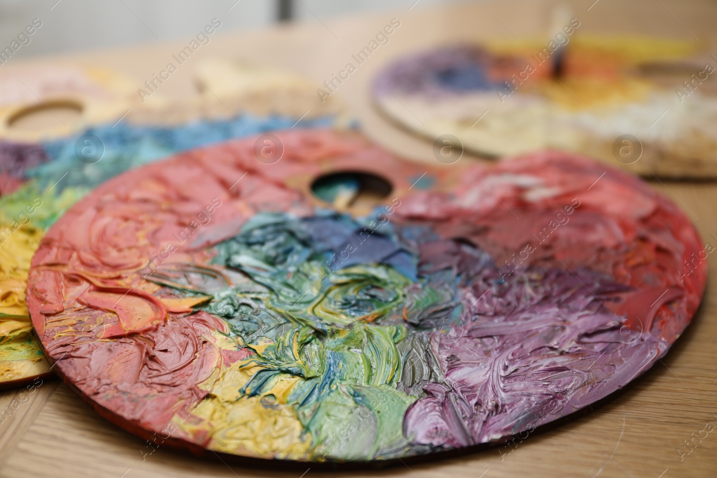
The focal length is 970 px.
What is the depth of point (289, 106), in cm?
58.9
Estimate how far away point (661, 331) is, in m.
0.411
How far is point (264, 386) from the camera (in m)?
0.377
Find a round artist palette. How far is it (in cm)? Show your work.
Location: (358, 295)
Opposite edges: (32, 310), (705, 280)
Size in the image = sqrt((705 - 32)^2 + (310 - 280)^2) = 674 px
True size: about 29.0 cm
Depth = focal length * true size / size in the image = 970 * 29.0 / 674 = 41.7 cm
